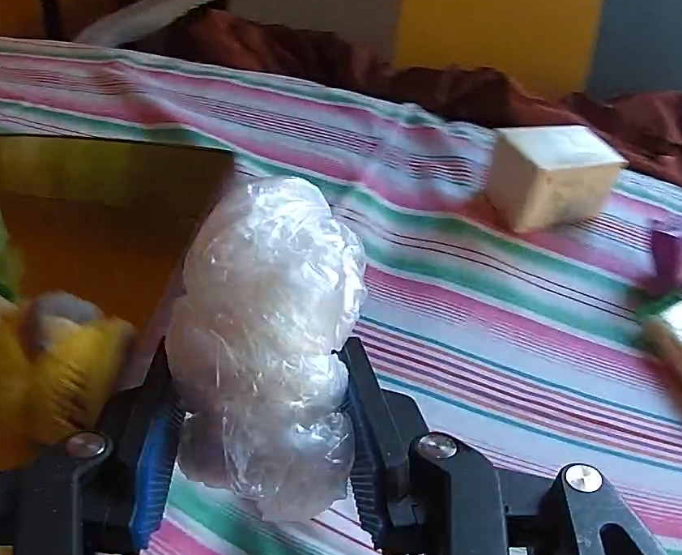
lens-to-pixel [202, 127] distance - 375 mm
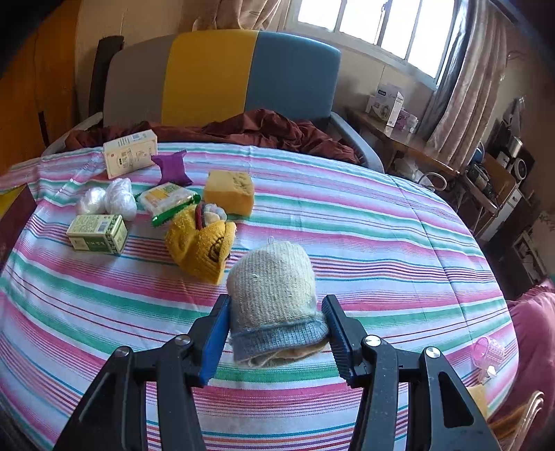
lens-to-pixel [398, 205] distance - 367 mm
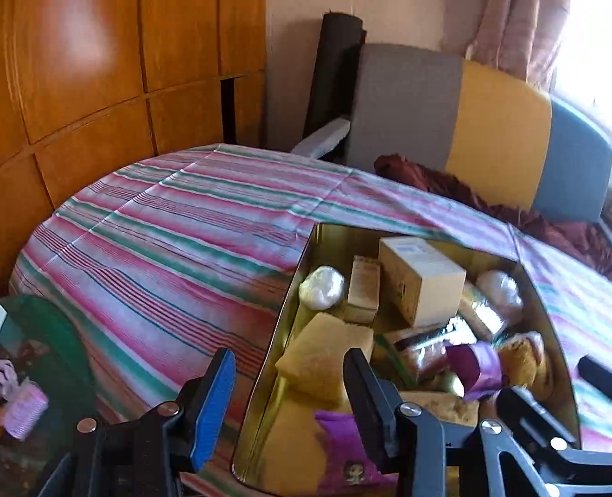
lens-to-pixel [200, 270] distance - 324 mm
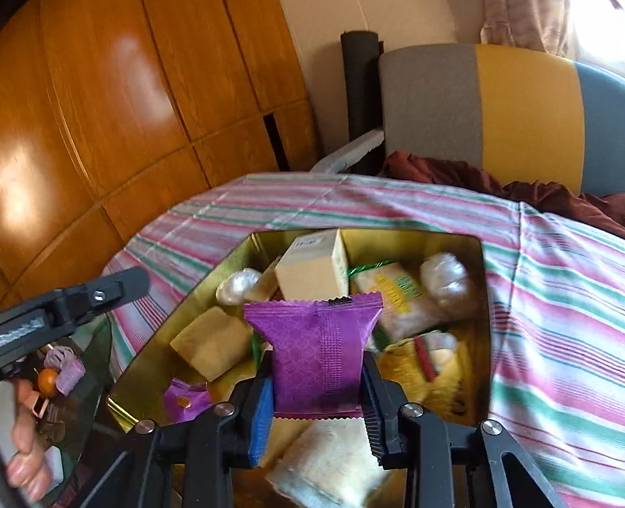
lens-to-pixel [238, 155] distance - 1033 mm
